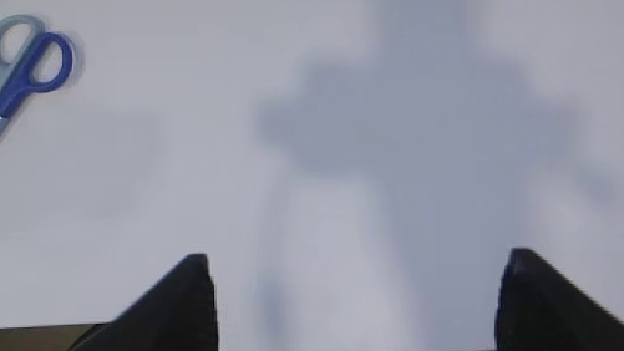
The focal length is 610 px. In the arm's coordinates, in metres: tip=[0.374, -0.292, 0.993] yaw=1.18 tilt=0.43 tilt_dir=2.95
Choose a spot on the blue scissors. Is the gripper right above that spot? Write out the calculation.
Blue scissors: pixel (14, 82)
Where the gripper would land: (380, 186)
Offset right in the image: about -0.202 m
Offset up in the image: about 0.058 m
Image right, in the arm's axes = (cos(yaw), sin(yaw)) = (cos(1.18), sin(1.18)) = (0.381, 0.925)
Image up, in the arm's axes = (-sin(yaw), cos(yaw)) = (-0.925, 0.381)
Move = offset right * image right + offset up * image up = -0.202 * (0.381, 0.925) + 0.058 * (-0.925, 0.381) = (-0.131, -0.165) m
Goal = tip + move = (0.374, -0.292) + (-0.131, -0.165) = (0.243, -0.457) m
Length of the move = sqrt((-0.131)^2 + (-0.165)^2) = 0.211 m
Lined up (within 0.02 m)? 0.211 >= 0.02, so no
